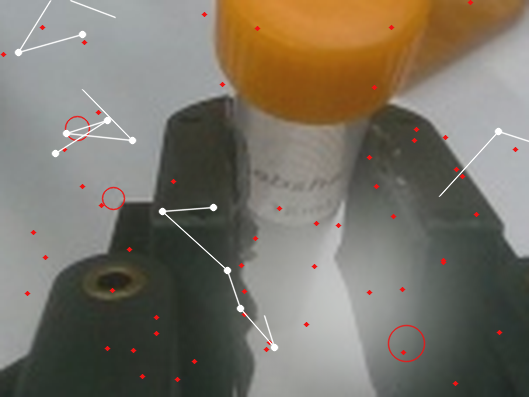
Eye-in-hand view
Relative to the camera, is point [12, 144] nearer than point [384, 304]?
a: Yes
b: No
b

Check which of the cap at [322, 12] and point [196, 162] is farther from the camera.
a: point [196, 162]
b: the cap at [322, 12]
a

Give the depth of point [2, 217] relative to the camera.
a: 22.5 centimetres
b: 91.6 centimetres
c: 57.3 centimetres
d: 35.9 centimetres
a

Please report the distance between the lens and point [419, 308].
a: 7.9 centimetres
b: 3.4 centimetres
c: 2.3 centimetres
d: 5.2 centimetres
a

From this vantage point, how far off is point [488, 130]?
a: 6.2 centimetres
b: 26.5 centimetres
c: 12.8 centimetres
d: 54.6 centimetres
b

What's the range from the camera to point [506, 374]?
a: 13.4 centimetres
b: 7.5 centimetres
b

